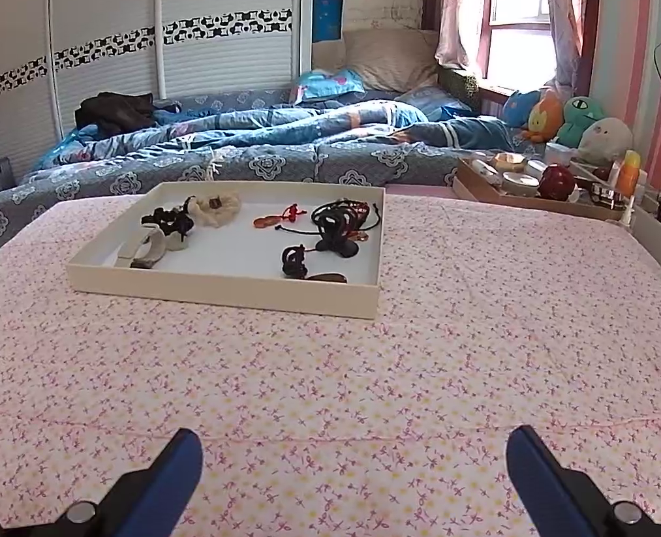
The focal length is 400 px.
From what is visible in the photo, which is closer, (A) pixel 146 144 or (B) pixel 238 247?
(B) pixel 238 247

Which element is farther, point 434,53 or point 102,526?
point 434,53

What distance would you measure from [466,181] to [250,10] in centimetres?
231.8

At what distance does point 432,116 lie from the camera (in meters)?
1.996

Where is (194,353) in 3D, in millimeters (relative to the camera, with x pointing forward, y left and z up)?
(305, 110, -66)

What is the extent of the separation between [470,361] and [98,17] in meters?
3.263

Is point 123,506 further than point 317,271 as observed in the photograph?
No

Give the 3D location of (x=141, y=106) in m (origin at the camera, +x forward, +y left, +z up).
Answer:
(2.178, 1.182, 1.038)

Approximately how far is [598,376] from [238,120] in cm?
163.1

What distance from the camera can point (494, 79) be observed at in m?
2.110

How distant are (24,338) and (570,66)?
1607mm

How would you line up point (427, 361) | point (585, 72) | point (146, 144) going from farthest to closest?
point (146, 144), point (585, 72), point (427, 361)

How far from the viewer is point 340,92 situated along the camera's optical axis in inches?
89.61

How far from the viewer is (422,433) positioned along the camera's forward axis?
0.241 meters

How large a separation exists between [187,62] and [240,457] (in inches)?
112.84

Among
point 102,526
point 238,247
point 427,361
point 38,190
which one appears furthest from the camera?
point 38,190

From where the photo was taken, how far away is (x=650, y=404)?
247 mm

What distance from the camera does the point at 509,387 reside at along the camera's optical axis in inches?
10.80

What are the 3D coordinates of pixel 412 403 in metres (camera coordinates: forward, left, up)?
(0.264, -0.057, -0.093)

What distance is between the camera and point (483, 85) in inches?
74.47

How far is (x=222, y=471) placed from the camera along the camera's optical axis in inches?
8.51

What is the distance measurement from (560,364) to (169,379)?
0.318m

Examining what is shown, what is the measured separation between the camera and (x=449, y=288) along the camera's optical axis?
15.20 inches
